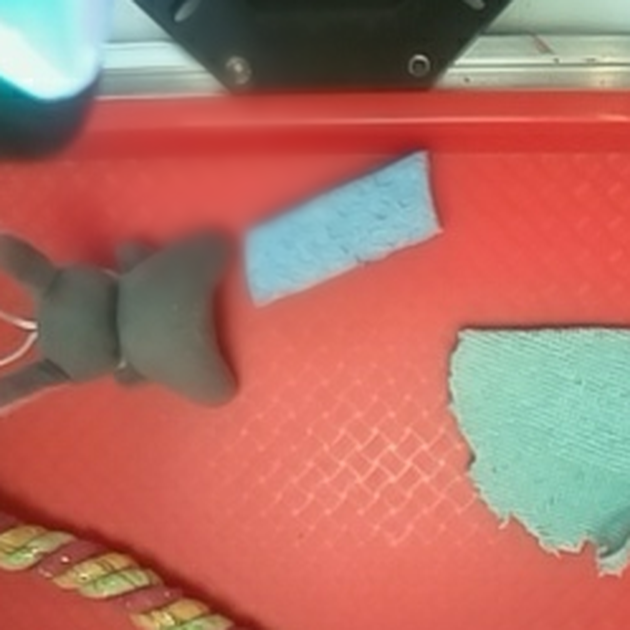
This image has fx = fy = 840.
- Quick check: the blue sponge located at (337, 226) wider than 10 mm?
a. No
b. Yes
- b.
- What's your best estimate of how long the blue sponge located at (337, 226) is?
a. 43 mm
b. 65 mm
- b.
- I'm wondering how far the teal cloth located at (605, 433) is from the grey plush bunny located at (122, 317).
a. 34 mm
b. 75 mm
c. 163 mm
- c.
